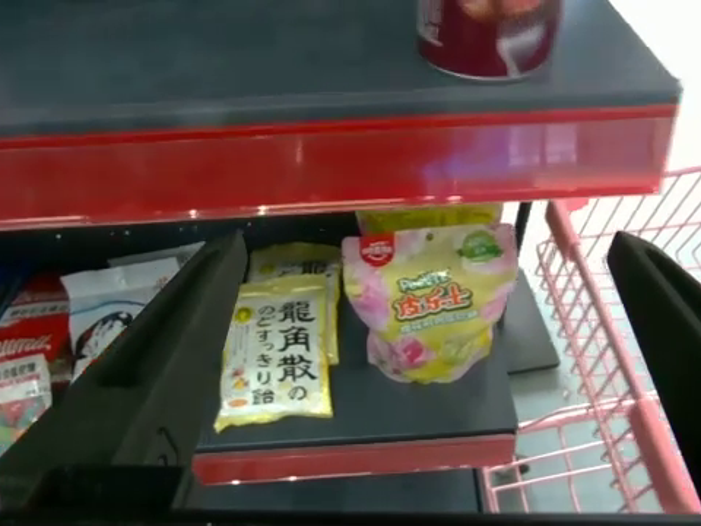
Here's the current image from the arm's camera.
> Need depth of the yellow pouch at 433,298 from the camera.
47.5 centimeters
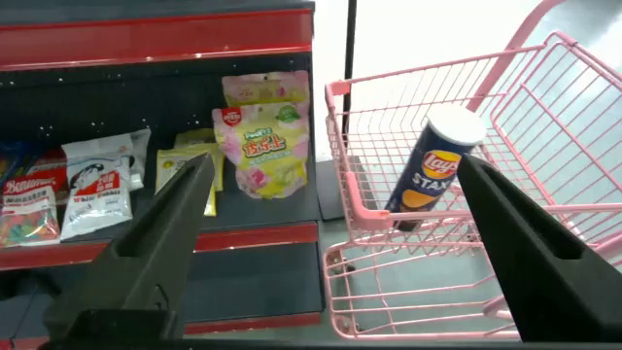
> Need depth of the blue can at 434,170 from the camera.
39.6 centimeters
